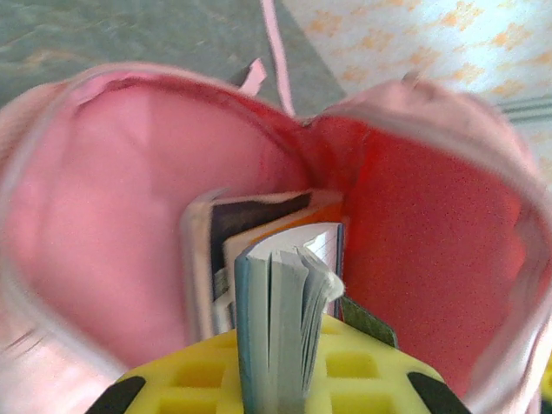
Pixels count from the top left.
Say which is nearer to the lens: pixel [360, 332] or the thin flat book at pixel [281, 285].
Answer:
the thin flat book at pixel [281, 285]
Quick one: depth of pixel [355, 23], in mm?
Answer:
535 mm from the camera.
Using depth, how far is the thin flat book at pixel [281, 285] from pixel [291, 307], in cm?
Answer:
I get 0.4 cm.
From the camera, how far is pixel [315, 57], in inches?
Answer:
Roughly 23.3 in.
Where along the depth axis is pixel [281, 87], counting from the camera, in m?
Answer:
About 0.486 m.
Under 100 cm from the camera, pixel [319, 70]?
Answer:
Yes
